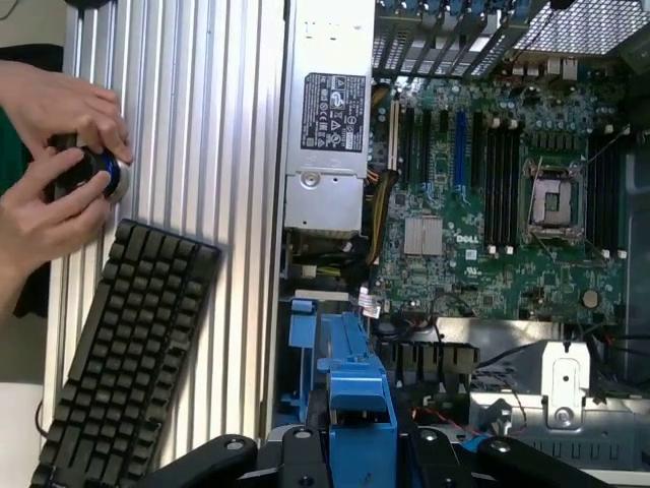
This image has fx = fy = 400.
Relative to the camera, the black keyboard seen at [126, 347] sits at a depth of 46cm.
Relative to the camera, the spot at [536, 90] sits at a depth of 48cm.
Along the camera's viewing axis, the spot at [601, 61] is 46cm out.
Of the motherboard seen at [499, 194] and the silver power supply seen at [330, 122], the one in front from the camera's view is the silver power supply.
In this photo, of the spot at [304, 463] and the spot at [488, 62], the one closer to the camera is the spot at [304, 463].
